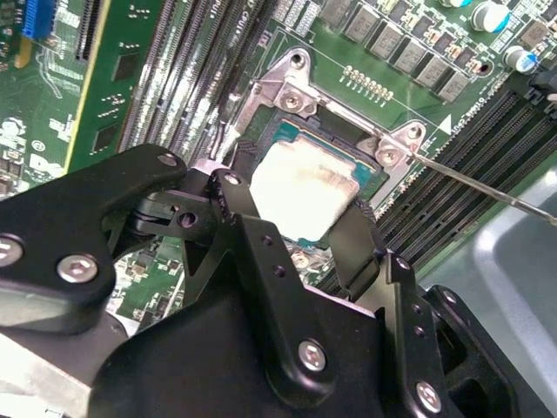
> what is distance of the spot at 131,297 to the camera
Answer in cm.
about 21 cm
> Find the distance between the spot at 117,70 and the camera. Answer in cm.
about 11 cm
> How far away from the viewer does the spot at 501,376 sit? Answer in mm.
about 85 mm
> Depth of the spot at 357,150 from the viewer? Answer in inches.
about 6 in
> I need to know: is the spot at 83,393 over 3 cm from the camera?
yes
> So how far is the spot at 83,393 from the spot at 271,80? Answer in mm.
about 113 mm
